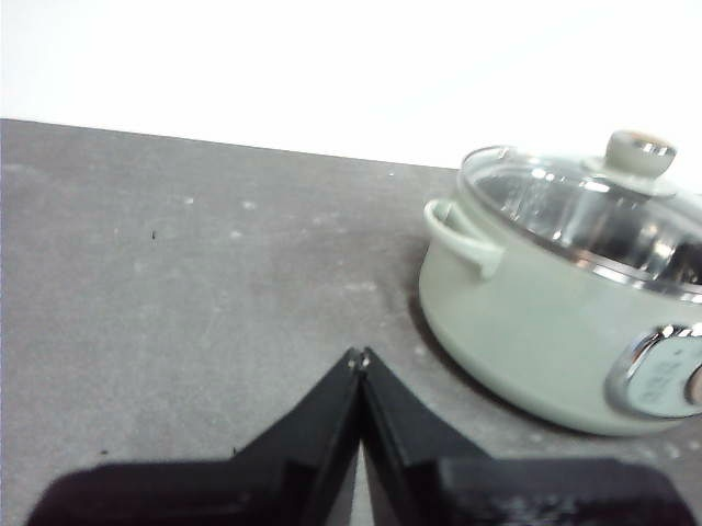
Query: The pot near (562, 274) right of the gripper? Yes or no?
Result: Yes.
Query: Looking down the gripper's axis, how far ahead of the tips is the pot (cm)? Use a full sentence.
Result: The fingertips would come level with the pot after a forward move of 17.0 cm.
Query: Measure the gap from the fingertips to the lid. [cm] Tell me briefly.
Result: Straight-line range from the fingertips to the lid: 39.5 cm.
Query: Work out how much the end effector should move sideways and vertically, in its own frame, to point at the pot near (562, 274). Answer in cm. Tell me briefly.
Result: Move the gripper 12.5 cm right and 4.2 cm down.
